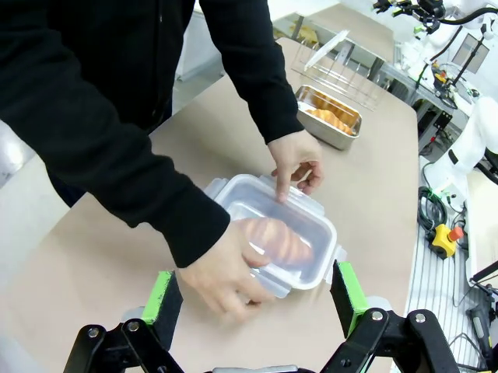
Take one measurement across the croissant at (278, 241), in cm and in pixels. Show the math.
Real span ~ 11.1 cm
Edge pixels: (252, 218), (303, 265)
Span in the image = sqrt((303 - 252)**2 + (265 - 218)**2) = 69 px
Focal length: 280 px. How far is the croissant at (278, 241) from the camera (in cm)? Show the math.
Depth = focal length * real span / span in the image = 280 * 11.1 / 69 = 45.0 cm
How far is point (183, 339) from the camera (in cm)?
34.1
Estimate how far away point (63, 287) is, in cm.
33.4
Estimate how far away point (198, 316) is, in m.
0.37
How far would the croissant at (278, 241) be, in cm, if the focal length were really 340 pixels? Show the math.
Depth = focal length * real span / span in the image = 340 * 11.1 / 69 = 54.7 cm
